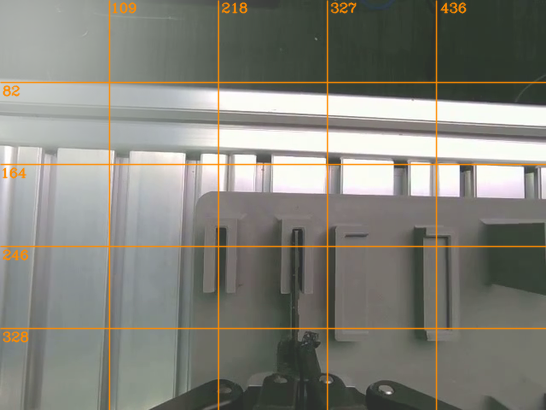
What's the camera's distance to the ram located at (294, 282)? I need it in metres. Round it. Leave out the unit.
0.17
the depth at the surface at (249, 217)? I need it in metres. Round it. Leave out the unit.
0.18
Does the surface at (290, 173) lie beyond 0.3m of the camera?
No
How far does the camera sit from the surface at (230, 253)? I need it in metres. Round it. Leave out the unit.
0.16
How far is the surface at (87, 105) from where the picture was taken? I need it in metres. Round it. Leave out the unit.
0.18
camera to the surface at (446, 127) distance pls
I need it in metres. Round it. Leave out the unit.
0.20
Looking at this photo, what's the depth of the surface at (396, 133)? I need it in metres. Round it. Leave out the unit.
0.20
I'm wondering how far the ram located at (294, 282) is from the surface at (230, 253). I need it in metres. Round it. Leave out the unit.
0.04
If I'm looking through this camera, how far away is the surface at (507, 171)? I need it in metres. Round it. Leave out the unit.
0.20
